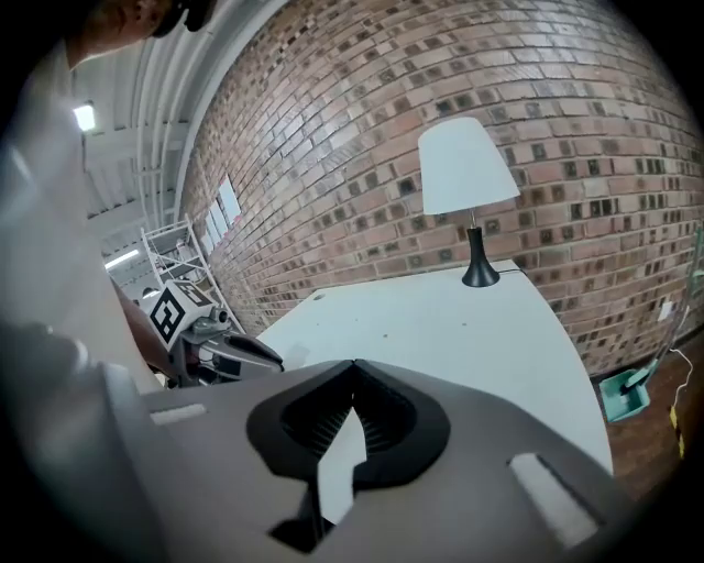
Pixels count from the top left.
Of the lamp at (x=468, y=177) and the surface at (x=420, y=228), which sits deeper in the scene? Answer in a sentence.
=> Ranking the lamp at (x=468, y=177) and the surface at (x=420, y=228) by depth, the farther comes out as the surface at (x=420, y=228).
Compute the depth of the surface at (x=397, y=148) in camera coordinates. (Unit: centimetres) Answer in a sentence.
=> In this image, the depth of the surface at (x=397, y=148) is roughly 41.7 centimetres.
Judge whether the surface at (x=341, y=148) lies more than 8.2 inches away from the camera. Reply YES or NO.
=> YES
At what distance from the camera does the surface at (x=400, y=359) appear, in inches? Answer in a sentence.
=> Looking through the camera, the surface at (x=400, y=359) is about 10.3 inches away.
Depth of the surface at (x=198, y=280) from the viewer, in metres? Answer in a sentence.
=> In camera coordinates, the surface at (x=198, y=280) has a depth of 1.652 metres.
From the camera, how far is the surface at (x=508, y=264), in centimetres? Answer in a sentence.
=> The surface at (x=508, y=264) lies at roughly 37.2 centimetres from the camera.
